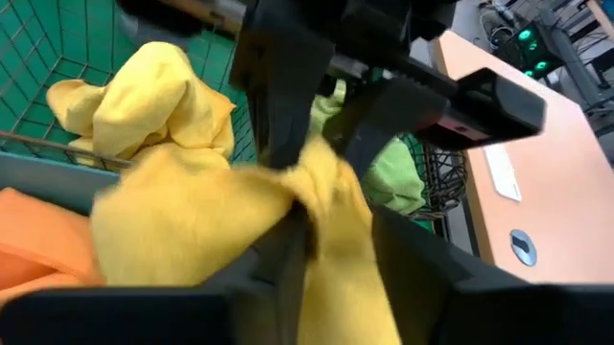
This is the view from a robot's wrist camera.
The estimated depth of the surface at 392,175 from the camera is 0.39 meters.
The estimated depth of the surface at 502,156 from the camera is 0.76 meters.
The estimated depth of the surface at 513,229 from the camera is 0.65 meters.
